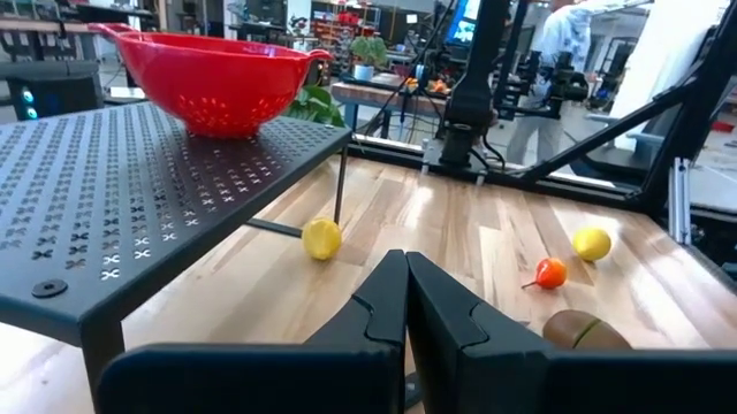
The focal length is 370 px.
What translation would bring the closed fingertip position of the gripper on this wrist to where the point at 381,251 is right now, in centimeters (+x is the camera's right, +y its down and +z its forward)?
(0.3, 3.1, 34.2)

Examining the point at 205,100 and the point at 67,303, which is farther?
the point at 205,100

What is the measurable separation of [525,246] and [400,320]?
0.49 m

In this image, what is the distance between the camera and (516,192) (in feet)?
2.29

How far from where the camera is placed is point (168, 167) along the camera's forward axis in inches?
9.69

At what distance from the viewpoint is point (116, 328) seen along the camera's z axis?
139 millimetres

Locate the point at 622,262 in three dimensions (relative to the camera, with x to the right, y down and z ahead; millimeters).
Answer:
(347, 73, 510)

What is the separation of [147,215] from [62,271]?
50 mm

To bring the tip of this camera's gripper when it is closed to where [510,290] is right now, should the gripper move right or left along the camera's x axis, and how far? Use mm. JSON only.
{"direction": "right", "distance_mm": 146}

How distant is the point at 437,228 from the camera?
1.729ft

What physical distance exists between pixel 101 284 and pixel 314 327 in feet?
0.67

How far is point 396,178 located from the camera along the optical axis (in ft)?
2.23

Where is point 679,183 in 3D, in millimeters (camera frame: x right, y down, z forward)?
(517, -45, 617)

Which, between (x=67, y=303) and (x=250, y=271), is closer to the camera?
(x=67, y=303)

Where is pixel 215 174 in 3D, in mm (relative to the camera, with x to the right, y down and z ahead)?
(-102, -24, 244)

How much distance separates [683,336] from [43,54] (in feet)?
11.74

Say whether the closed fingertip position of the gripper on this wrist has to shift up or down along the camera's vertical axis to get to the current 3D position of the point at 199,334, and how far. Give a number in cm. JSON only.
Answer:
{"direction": "down", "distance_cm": 7.7}

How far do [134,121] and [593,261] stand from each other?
560 mm

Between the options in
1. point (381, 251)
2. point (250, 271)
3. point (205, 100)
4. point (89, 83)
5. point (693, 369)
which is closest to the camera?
point (693, 369)

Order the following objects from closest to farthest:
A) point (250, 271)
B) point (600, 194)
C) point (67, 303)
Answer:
1. point (67, 303)
2. point (250, 271)
3. point (600, 194)

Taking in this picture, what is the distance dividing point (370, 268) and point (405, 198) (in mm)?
215

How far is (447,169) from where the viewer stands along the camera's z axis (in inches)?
28.23

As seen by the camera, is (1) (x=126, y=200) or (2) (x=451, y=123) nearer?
(1) (x=126, y=200)

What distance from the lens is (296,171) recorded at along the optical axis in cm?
27.4

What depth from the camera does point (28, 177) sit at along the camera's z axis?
0.20 meters

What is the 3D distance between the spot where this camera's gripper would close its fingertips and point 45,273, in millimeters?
136

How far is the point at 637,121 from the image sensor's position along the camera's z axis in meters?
0.64
